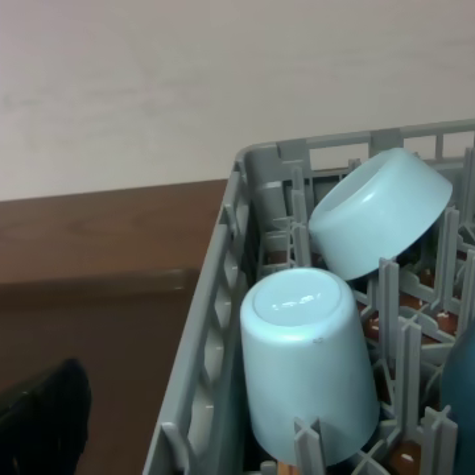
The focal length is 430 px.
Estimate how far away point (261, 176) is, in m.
0.44
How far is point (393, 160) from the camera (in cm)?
30.2
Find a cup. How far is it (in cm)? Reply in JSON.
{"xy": [308, 362], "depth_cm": 19.5}
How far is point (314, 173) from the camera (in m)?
0.44
